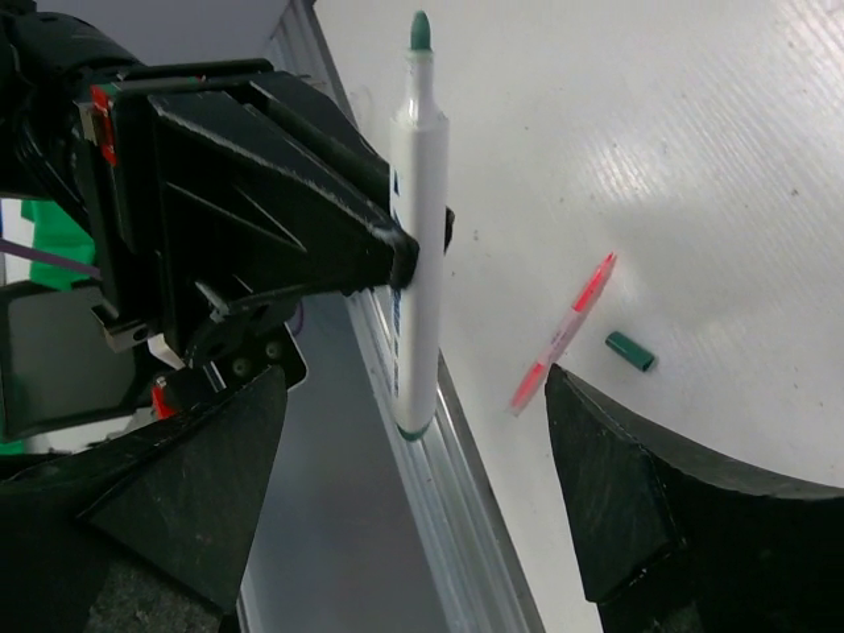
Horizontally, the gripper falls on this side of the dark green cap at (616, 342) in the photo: left
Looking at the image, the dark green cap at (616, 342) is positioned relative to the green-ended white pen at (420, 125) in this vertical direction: down.
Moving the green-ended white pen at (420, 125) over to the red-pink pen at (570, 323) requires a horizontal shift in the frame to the right.
